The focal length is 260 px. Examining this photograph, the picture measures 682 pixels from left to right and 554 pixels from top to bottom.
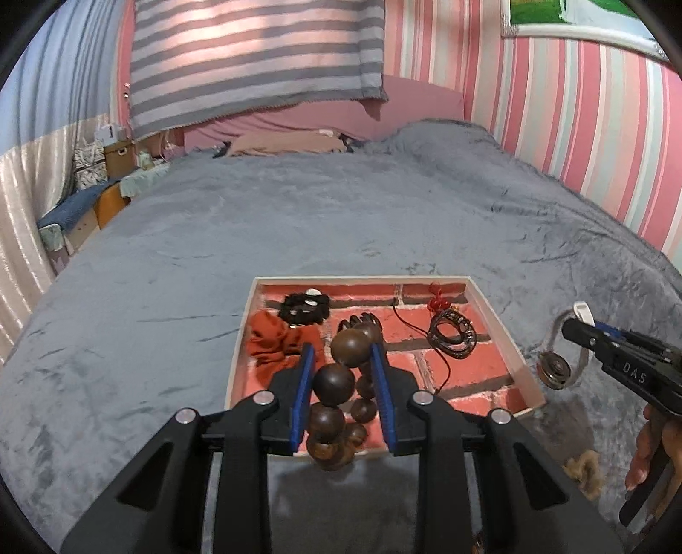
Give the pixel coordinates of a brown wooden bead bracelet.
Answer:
(333,383)

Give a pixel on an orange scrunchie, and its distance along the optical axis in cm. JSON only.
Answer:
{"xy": [277, 341], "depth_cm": 25.0}

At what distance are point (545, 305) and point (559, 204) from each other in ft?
1.35

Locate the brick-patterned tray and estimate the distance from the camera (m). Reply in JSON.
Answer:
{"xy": [503, 336], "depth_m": 0.300}

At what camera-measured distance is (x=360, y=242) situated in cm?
51.7

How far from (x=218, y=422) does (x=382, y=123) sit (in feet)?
6.09

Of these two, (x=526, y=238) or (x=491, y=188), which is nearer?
(x=526, y=238)

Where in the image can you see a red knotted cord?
(439, 300)

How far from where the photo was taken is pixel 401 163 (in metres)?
1.19

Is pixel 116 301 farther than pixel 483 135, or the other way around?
pixel 483 135

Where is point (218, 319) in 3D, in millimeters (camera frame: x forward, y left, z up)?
(327, 168, -55)

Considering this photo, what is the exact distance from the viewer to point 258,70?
117.3 centimetres

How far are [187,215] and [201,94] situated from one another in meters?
1.24

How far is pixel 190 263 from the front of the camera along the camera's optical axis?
428 millimetres

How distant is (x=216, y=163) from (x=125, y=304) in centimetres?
96.0

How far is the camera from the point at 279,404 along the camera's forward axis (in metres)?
0.07

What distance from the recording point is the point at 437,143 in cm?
119.1

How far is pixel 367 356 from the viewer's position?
0.387 feet

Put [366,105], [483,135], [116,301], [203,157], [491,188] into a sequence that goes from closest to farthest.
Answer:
[116,301]
[491,188]
[203,157]
[483,135]
[366,105]

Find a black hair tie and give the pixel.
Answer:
(305, 307)

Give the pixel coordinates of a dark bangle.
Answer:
(451, 336)

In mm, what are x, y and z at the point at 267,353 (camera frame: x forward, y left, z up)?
(250, 75, -74)

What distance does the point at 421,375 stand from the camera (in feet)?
0.92
